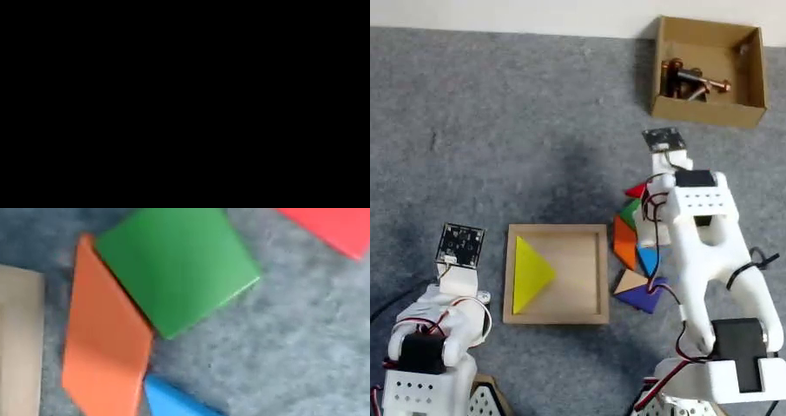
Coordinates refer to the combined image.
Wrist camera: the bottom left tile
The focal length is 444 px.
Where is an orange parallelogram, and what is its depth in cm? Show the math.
Pixel: (108, 351)
Opposite edges: (65, 339), (150, 349)
Size in pixels = √((150 - 65)² + (349 - 339)²) = 86 px
Actual size ≈ 2.6 cm
Distance from the camera = focal length × actual size / size in pixels = 444 × 2.6 / 86 = 13.4 cm
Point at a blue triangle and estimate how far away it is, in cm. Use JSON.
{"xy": [180, 405], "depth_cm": 14.0}
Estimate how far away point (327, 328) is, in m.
0.141
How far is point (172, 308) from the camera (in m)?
0.130
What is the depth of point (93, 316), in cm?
13.2
